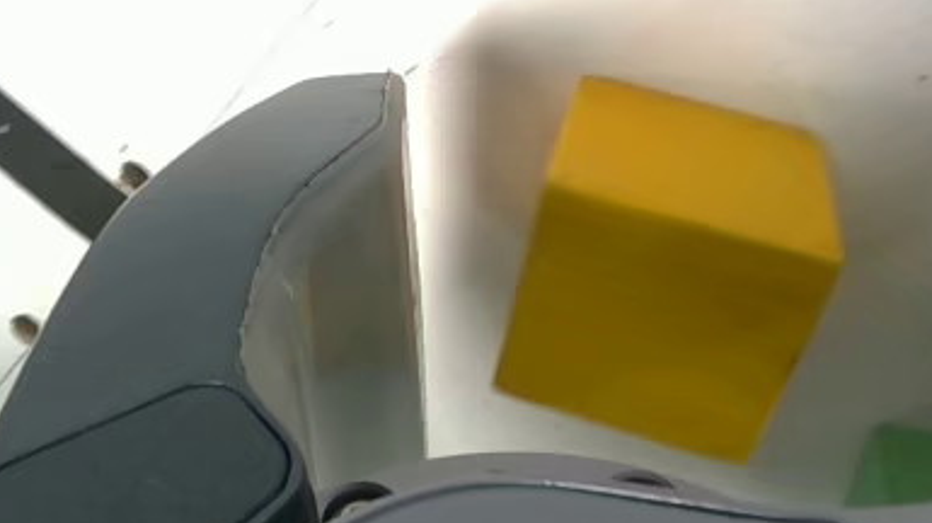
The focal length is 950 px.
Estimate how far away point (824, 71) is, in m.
0.15
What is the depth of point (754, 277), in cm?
12.6
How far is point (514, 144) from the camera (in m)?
0.17
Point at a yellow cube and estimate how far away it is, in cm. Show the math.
Position in the image: (681, 267)
Edges: (532, 231), (820, 310)
Span in pixels = sqrt((820 - 532)**2 + (310 - 231)**2) = 299 px
Physical span ~ 3.9 cm
Depth = focal length * physical span / span in pixels = 950 * 3.9 / 299 = 12.4 cm
